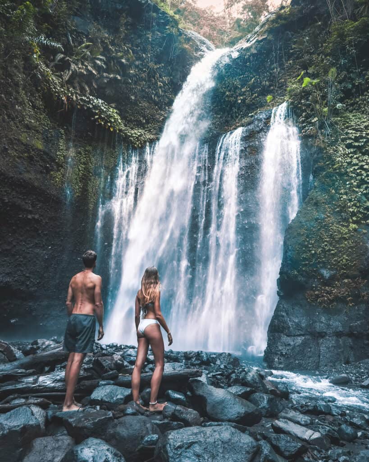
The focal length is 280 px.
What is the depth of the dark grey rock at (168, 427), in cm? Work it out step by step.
Endpoints: (151, 421), (184, 426)
Physical size ≈ 38.8 cm
Size in pixels = √((184 − 151)² + (426 − 421)²) = 33 px
Distance = focal length × physical size ÷ size in pixels = 280 × 38.8 ÷ 33 = 329.2 cm
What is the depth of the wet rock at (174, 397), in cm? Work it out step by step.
Endpoints: (164, 394), (187, 400)
Physical size ≈ 33.9 cm
Size in pixels = √((187 − 164)² + (400 − 394)²) = 24 px
Distance = focal length × physical size ÷ size in pixels = 280 × 33.9 ÷ 24 = 395.5 cm
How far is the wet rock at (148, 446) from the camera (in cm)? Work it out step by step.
Endpoints: (151, 433), (142, 461)
Physical size ≈ 29.1 cm
Size in pixels = √((151 − 142)² + (461 − 433)²) = 29 px
Distance = focal length × physical size ÷ size in pixels = 280 × 29.1 ÷ 29 = 281.0 cm
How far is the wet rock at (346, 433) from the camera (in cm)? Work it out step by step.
Endpoints: (337, 432), (357, 432)
Physical size ≈ 25.6 cm
Size in pixels = 357 − 337 = 20 px
Distance = focal length × physical size ÷ size in pixels = 280 × 25.6 ÷ 20 = 358.4 cm
